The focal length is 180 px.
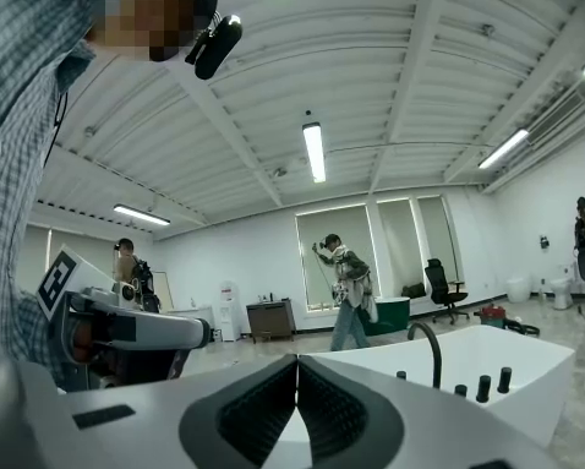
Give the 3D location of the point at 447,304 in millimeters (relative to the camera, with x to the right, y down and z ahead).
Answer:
(2856, 1185, 2591)

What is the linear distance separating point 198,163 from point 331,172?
7.314ft

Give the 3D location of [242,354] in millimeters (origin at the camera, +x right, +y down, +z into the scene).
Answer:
(-867, 2019, 2662)

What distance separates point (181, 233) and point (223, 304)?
2380 millimetres

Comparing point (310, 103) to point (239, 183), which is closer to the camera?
point (310, 103)

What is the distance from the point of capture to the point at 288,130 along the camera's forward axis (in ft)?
7.439

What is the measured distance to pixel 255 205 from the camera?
13.550ft

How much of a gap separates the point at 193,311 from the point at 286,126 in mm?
3942

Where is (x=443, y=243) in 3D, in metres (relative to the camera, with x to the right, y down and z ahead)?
(3.454, 0.088, 3.501)

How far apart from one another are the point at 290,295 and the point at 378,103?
141.70 inches

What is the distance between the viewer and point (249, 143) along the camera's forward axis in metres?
2.397

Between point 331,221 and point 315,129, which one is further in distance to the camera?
point 331,221

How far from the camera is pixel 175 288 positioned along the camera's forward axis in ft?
14.174

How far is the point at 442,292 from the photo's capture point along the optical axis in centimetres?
272.4

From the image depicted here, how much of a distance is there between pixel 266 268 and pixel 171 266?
277.1 cm

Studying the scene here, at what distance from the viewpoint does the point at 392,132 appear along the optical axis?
2.132 metres

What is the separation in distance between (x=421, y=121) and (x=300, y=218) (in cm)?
290.5

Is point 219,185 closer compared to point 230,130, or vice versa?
point 230,130

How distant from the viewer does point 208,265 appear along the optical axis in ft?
13.929

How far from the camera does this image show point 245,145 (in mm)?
2323

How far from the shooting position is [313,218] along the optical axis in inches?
162.55
